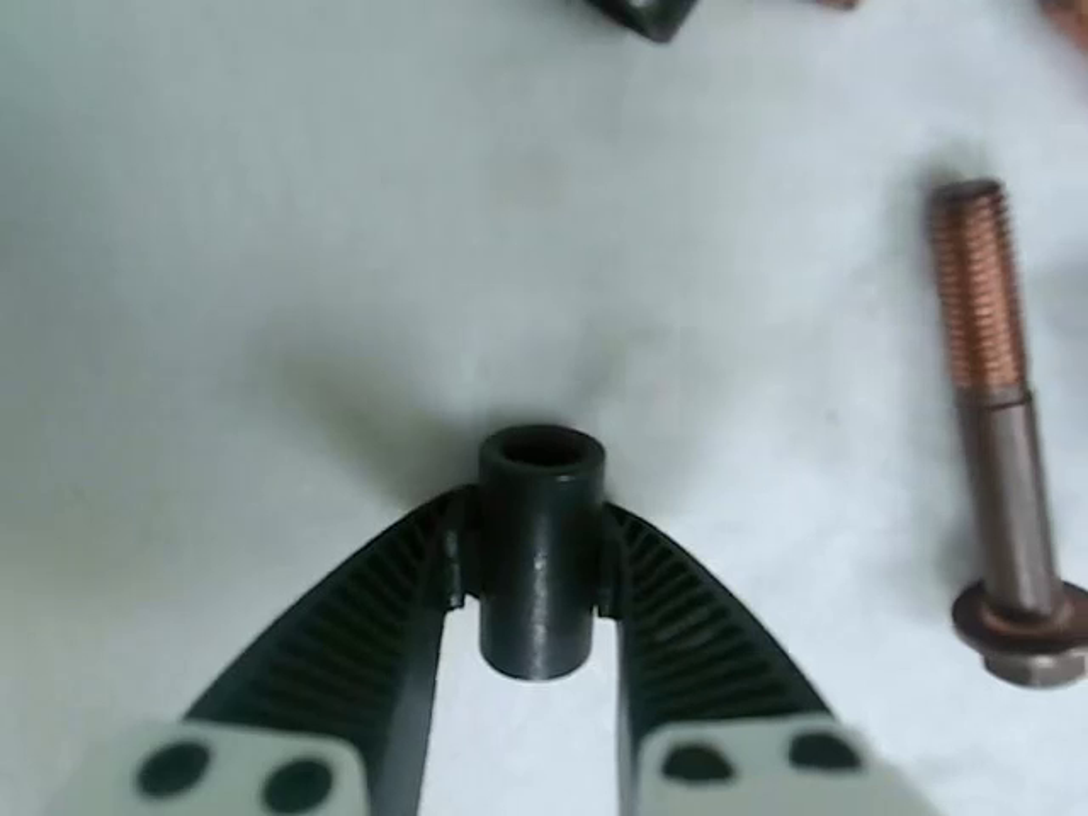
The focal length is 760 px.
From one end to the other, the short black sleeve is roughly 1.6 inches.
From the image, the width of the short black sleeve is estimated at 0.7 inches.
As far as I can tell, the copper bolt is 4.5 inches from the camera.
Measured point to point, the copper bolt near column 1005, row 441 and the short black sleeve near column 543, row 493 are 2.7 inches apart.
